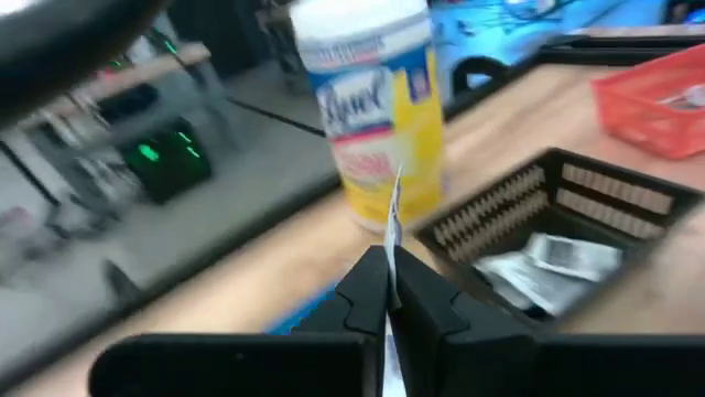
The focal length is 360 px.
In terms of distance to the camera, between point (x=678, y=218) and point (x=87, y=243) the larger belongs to point (x=87, y=243).
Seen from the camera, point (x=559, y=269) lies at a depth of 26.2 centimeters.
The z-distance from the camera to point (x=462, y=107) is 54.9 centimeters.
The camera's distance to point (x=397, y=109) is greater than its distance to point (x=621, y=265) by 7.3 centimeters.
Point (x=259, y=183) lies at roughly 263.2 centimeters from the camera.
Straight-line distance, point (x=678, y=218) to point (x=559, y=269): 7.7 centimeters.
